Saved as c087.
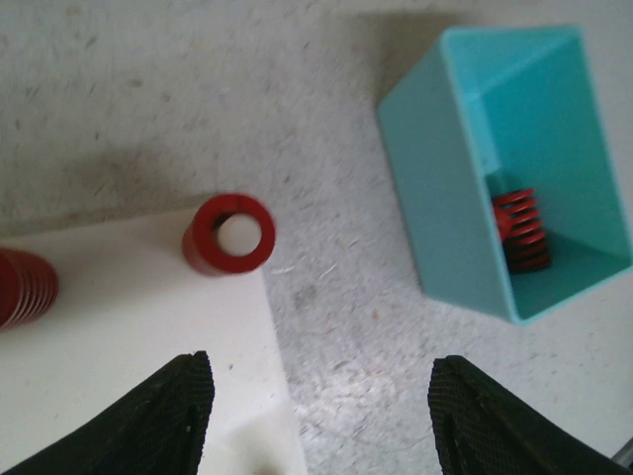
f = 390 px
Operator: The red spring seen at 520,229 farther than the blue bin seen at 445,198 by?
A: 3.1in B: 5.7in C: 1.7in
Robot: C
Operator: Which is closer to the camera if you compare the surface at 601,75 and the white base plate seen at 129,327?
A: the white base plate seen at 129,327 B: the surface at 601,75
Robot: A
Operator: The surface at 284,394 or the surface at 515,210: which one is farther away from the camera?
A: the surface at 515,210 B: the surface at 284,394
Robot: A
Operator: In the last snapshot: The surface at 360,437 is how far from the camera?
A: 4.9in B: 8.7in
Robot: B
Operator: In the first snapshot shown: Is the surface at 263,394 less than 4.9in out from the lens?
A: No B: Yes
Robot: A
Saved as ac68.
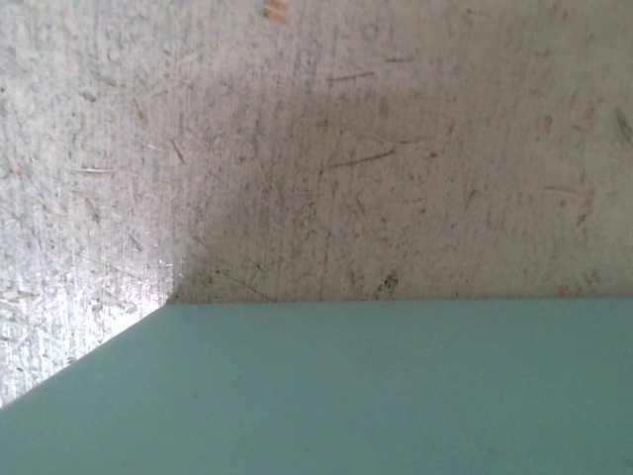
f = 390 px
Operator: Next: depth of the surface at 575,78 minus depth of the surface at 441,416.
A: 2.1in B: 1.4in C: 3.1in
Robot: B
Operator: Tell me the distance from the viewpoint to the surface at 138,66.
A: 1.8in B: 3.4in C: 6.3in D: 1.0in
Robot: B
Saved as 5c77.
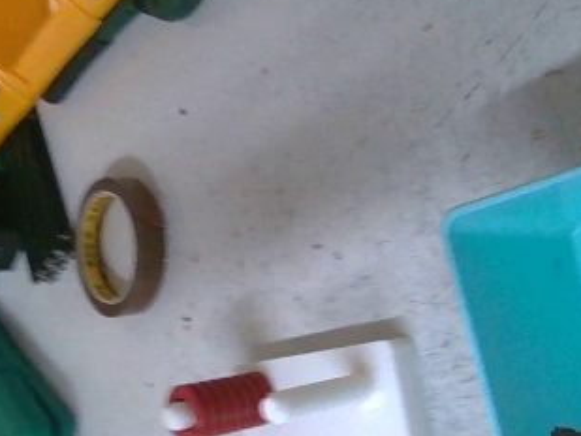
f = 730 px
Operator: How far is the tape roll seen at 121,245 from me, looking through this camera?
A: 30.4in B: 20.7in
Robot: B
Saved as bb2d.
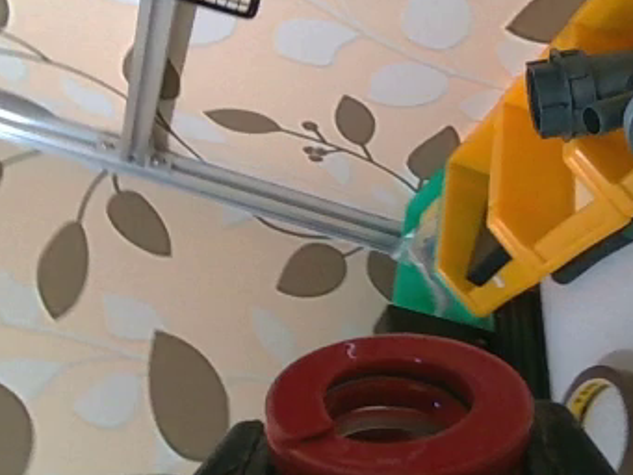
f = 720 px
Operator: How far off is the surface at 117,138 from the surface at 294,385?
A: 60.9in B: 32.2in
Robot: B
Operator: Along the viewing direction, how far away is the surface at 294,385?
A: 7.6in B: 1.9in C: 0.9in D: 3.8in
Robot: D
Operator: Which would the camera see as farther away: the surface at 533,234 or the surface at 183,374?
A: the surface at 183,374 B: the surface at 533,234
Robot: A
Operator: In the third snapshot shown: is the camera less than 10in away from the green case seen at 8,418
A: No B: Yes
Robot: A
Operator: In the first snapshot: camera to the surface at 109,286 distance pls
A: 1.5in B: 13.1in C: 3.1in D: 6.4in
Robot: D
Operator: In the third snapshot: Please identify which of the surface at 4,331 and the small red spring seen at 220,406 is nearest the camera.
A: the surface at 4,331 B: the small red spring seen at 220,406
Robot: B
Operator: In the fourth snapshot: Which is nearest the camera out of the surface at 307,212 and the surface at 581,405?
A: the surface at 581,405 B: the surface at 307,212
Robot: A
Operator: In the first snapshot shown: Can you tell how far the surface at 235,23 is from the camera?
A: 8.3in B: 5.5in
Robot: A
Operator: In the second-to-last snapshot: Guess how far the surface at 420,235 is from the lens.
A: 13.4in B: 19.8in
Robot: A
